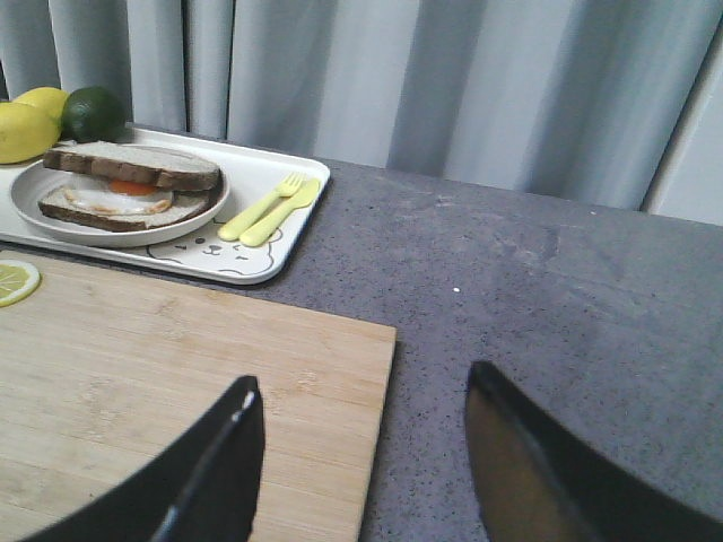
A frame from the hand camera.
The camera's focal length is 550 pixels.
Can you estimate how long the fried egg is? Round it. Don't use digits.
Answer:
Four inches.
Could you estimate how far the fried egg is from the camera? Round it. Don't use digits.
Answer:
Twenty inches.
